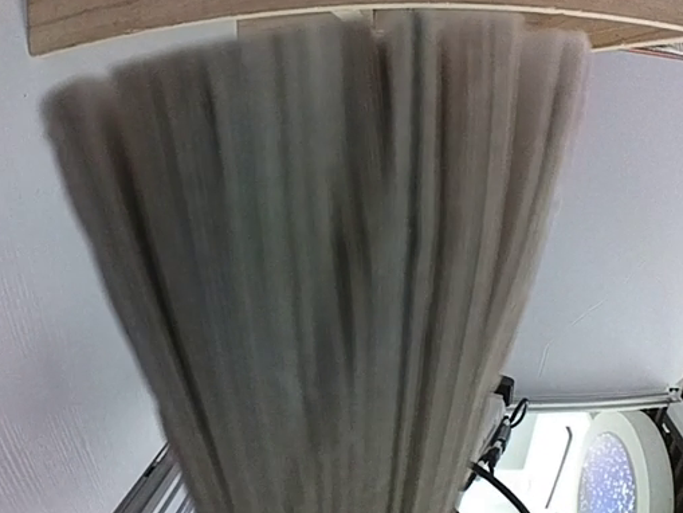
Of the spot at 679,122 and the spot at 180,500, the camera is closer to the spot at 180,500.
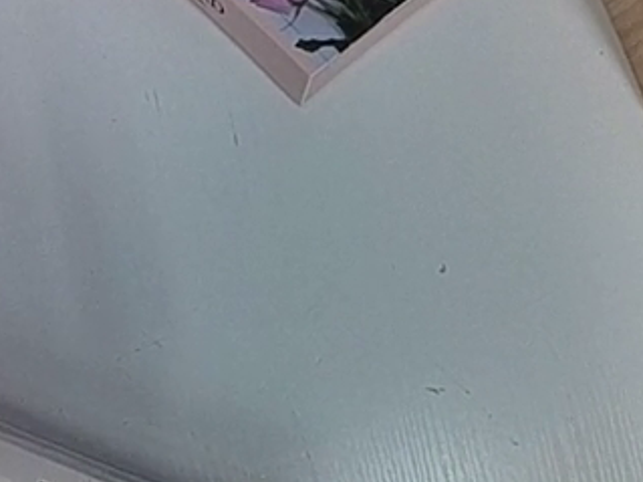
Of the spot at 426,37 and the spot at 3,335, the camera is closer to the spot at 3,335.
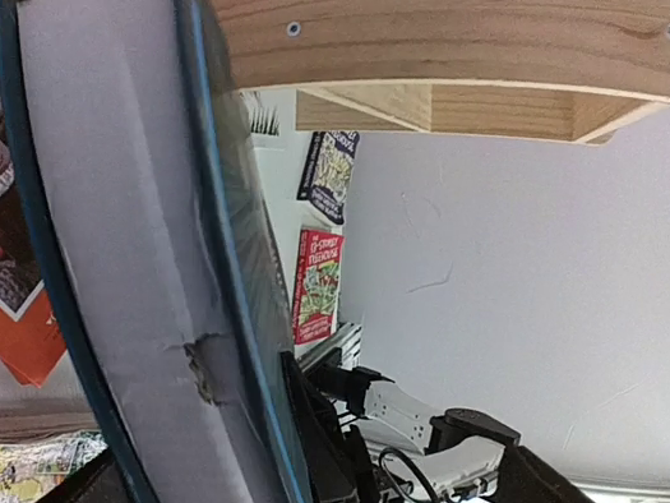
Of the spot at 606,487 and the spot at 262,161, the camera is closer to the spot at 262,161.
